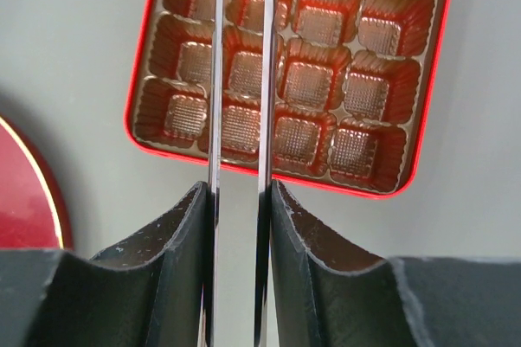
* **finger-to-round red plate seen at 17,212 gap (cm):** 22.9
